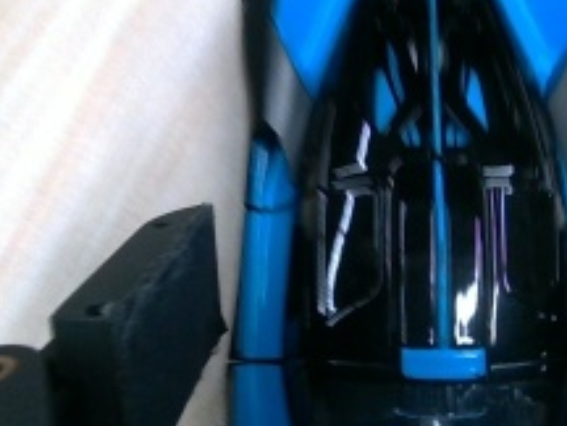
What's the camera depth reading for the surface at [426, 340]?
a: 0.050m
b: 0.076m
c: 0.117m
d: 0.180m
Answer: b
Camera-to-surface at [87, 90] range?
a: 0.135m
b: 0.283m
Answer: a
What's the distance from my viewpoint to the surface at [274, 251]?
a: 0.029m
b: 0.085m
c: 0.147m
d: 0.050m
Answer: b
